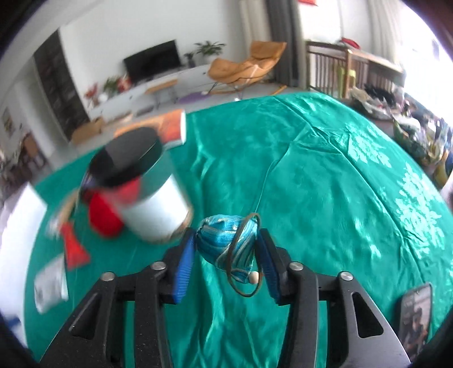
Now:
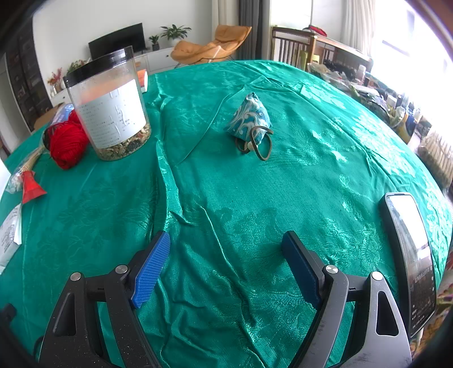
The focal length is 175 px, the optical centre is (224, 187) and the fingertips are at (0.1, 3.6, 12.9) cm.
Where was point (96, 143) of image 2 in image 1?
[137, 230]
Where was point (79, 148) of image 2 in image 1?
[120, 223]
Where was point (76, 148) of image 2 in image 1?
[116, 222]
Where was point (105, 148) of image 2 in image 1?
[147, 237]
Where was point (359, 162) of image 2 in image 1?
[392, 253]
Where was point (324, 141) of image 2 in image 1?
[365, 233]
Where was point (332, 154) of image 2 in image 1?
[369, 250]
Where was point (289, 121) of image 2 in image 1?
[334, 205]
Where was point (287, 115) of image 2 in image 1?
[333, 195]
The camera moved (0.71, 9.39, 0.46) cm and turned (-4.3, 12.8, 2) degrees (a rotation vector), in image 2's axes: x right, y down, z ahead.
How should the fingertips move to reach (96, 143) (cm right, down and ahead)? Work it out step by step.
Same point in image 1: (137, 230)
Lens distortion: too large to triangulate
Estimated depth ~ 15.3 cm
Right of the camera ~ -14.3 cm
Down from the camera ~ -5.0 cm
Offset = (right, down, depth) - fingertips = (-14.3, -5.0, 15.3) - (0.1, 3.6, 12.9) = (-14.4, -8.6, 2.4) cm
Between the fingers? no
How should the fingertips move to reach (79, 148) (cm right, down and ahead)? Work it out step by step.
Same point in image 1: (120, 223)
Lens distortion: too large to triangulate
Estimated depth ~ 17.1 cm
Right of the camera ~ -19.5 cm
Down from the camera ~ -5.2 cm
Offset = (right, down, depth) - fingertips = (-19.5, -5.2, 17.1) - (0.1, 3.6, 12.9) = (-19.6, -8.8, 4.2) cm
Between the fingers? no
